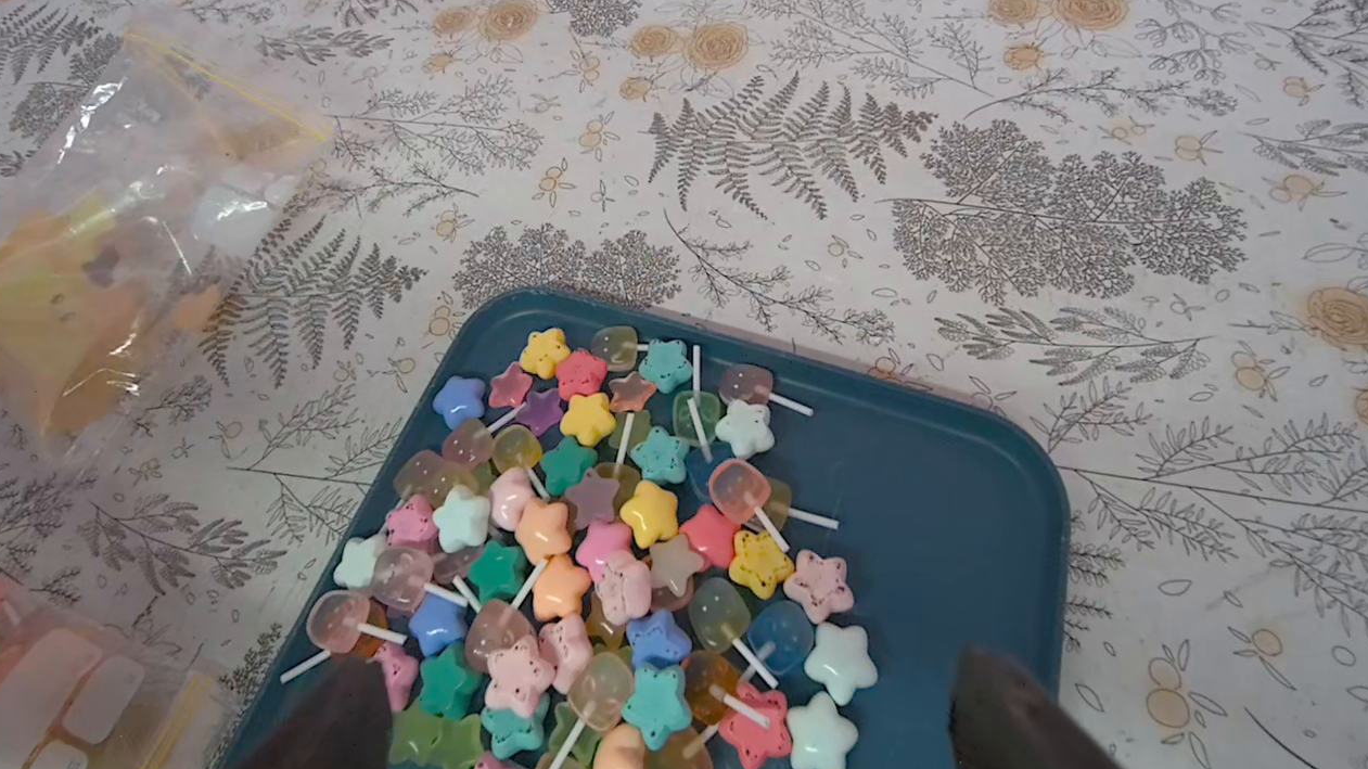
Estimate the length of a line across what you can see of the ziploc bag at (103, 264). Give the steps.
Physical span ≈ 25.9 cm
Edges: (8, 408), (247, 49)
Span in the image = √((247 - 8)² + (408 - 49)²) = 431 px
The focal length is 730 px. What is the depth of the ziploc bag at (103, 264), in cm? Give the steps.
Distance = focal length × physical span / span in the image = 730 × 25.9 / 431 = 43.9 cm
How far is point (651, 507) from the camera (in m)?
0.289
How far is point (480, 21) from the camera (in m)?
0.501
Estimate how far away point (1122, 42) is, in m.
0.405
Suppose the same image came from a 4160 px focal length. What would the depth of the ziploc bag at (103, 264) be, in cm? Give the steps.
Distance = focal length × physical span / span in the image = 4160 × 25.9 / 431 = 250.0 cm
